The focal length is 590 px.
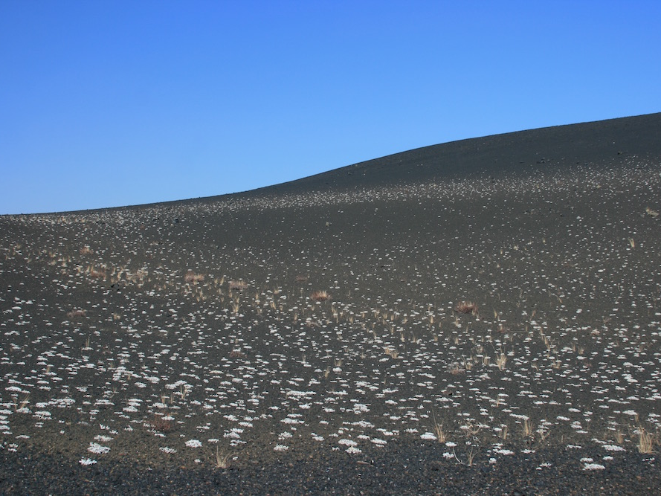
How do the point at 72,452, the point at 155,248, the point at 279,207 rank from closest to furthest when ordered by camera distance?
the point at 72,452
the point at 155,248
the point at 279,207

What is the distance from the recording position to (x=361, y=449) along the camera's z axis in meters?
9.03

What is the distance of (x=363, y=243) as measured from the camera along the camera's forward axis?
30902mm

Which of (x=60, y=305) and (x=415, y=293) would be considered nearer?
(x=60, y=305)

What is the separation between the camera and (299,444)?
30.3 ft

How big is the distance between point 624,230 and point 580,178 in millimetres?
11024

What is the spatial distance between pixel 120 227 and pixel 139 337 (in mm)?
21236

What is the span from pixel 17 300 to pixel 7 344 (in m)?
4.94

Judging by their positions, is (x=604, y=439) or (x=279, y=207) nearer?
(x=604, y=439)

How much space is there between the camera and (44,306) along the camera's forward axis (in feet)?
60.7

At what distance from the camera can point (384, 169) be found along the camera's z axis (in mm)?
53328

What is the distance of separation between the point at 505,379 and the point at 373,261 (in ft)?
48.1

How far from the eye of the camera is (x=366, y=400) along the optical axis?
11.9 metres

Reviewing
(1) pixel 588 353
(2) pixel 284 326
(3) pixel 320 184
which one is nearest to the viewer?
(1) pixel 588 353

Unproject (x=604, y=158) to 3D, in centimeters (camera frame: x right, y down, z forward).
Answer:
(2012, -656, 4299)

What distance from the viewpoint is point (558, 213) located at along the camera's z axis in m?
32.3

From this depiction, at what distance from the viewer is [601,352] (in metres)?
15.9

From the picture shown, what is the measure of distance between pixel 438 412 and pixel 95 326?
10527 millimetres

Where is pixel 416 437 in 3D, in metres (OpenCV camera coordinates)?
(1.41, 3.11, 9.66)

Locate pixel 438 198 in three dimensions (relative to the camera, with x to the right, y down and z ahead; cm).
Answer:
(709, -328, 3874)

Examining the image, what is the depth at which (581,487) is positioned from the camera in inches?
295

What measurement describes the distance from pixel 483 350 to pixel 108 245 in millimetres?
20882

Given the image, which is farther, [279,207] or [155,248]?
[279,207]
